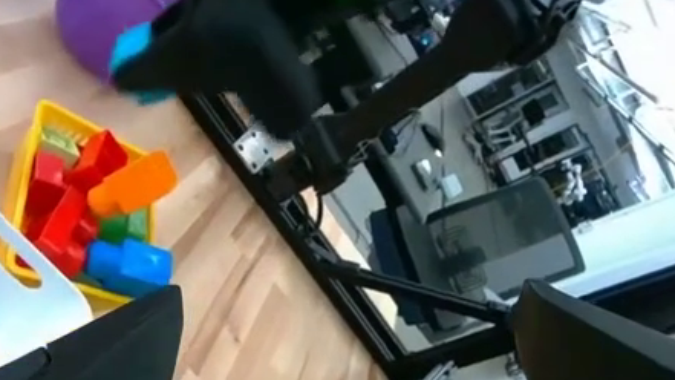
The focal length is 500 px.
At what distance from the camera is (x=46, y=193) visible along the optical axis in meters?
0.33

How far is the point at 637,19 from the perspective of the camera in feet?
14.02

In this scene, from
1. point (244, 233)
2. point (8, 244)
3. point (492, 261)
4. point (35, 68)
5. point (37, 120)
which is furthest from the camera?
point (492, 261)

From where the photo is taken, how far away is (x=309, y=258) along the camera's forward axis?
715 millimetres

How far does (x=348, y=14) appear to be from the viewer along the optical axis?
10.19 inches

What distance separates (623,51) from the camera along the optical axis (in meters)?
4.33

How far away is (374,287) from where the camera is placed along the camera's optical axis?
71.7 centimetres

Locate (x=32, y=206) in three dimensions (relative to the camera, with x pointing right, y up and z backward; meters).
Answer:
(-0.212, -0.011, -0.328)

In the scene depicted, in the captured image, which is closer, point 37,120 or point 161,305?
point 161,305

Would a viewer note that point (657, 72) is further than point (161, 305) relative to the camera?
Yes

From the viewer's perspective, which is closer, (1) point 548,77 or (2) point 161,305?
(2) point 161,305

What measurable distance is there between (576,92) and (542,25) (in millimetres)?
4519

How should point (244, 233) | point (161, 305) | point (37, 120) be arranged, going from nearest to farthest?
1. point (161, 305)
2. point (37, 120)
3. point (244, 233)

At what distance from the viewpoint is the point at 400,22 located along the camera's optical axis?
1323 mm

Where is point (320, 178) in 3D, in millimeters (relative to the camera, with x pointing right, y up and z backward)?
(-24, 15, -673)

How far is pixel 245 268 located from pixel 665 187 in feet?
14.81

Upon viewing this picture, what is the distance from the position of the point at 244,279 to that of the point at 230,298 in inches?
1.61

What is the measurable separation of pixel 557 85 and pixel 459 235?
2871 millimetres

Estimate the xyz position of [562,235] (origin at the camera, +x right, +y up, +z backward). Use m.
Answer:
(0.911, -0.187, -2.075)

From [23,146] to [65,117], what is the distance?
0.04 m

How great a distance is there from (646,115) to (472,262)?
9.668 ft

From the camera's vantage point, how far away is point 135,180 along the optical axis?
34.7 centimetres

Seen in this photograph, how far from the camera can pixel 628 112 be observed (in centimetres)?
431.6
